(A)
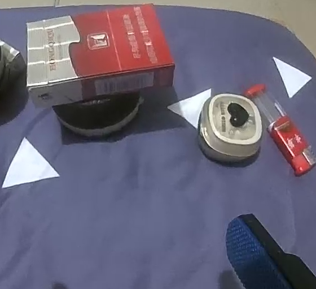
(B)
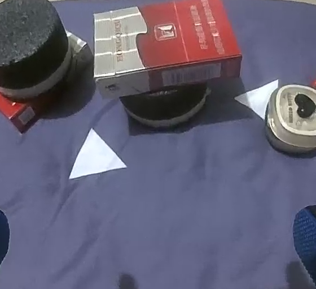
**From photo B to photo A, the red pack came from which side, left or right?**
right

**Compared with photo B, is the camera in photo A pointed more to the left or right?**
right

